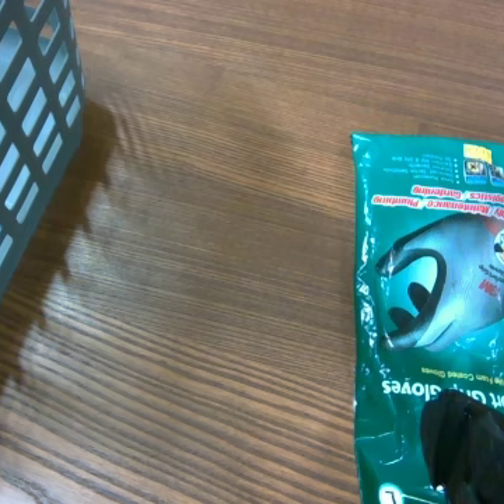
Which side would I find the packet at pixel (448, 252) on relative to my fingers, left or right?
right
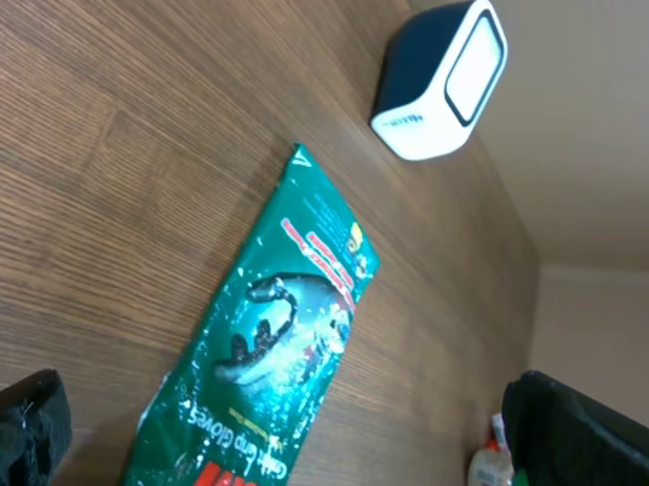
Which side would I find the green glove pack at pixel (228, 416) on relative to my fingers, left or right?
left
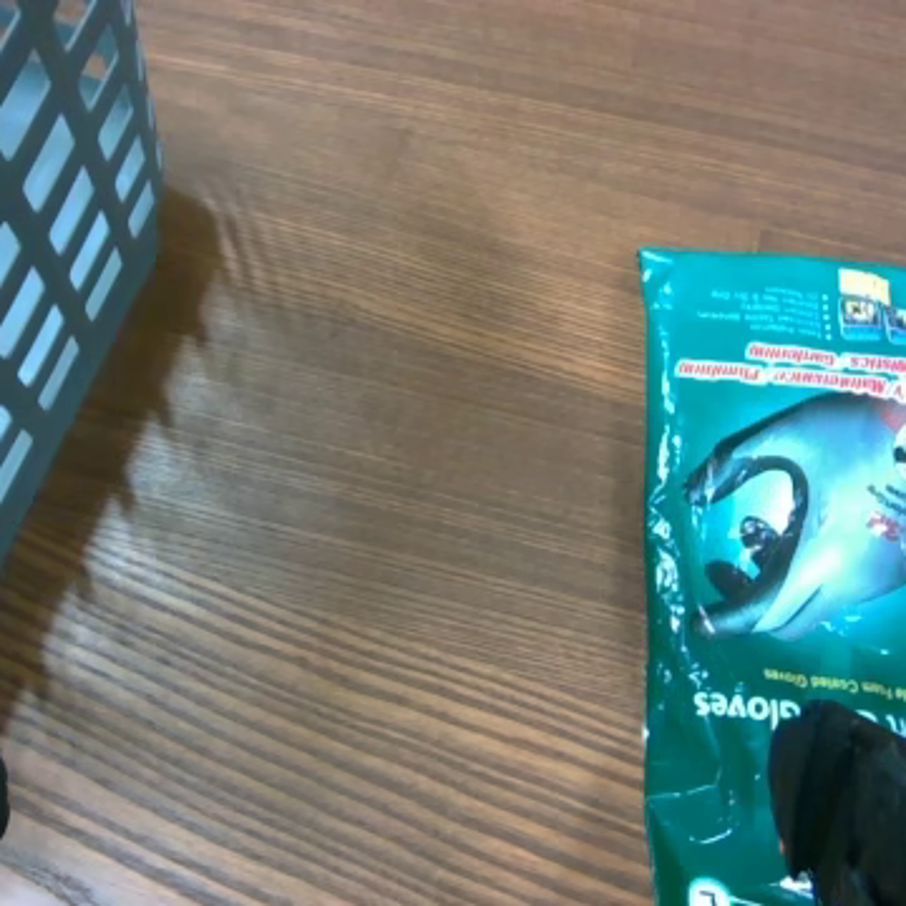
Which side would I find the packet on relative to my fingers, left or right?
right
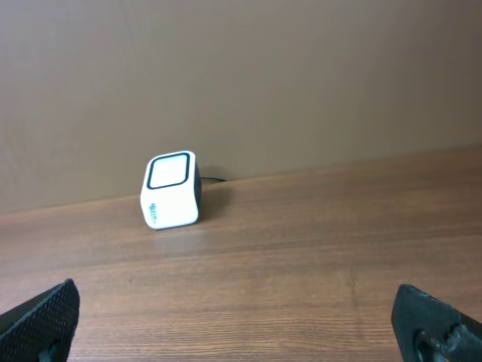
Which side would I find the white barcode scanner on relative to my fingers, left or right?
left
